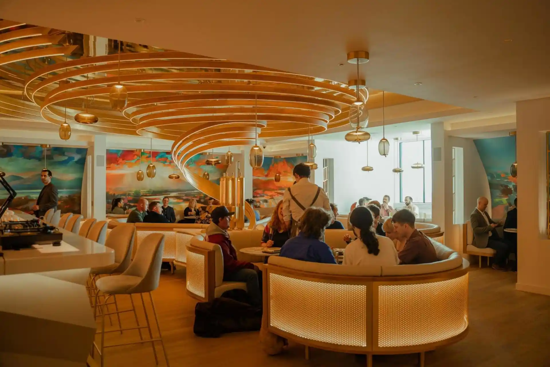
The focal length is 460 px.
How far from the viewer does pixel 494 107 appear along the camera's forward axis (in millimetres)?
8461

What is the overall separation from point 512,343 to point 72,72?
633 centimetres

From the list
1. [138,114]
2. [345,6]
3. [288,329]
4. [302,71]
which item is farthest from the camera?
[138,114]

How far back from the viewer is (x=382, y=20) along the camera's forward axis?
3875mm

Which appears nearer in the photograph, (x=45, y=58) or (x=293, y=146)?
(x=45, y=58)

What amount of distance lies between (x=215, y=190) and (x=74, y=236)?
28.0ft

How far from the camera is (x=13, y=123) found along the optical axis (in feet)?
39.3

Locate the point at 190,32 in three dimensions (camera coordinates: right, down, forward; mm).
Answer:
(-779, -1394, 4207)

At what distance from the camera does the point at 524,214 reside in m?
7.62

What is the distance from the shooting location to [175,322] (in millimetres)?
5484

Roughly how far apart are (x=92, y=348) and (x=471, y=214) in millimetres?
8274

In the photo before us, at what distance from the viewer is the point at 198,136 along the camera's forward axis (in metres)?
9.15

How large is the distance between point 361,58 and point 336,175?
37.2 feet

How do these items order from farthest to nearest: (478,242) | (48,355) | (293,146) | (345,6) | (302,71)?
(293,146) > (478,242) > (302,71) > (345,6) > (48,355)

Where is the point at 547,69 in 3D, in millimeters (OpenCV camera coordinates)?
(3342, -1400, 5590)

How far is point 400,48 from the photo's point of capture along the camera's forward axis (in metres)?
4.71

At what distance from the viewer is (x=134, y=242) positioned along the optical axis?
8711mm

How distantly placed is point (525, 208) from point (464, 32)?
4560mm

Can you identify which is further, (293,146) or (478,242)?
(293,146)

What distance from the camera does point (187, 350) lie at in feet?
14.8

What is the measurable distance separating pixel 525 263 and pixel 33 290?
7380mm

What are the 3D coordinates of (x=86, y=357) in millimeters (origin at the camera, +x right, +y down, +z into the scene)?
(-1280, 1181, 3094)

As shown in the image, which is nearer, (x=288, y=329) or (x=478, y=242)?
(x=288, y=329)
